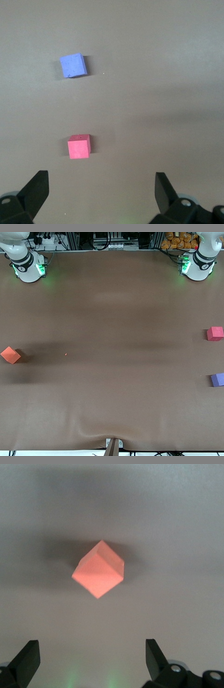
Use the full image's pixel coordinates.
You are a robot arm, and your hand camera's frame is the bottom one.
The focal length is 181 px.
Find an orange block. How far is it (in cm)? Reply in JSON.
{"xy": [98, 569], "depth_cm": 27.9}
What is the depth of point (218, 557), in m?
0.312
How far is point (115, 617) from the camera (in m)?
0.409
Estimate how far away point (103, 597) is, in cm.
38.4
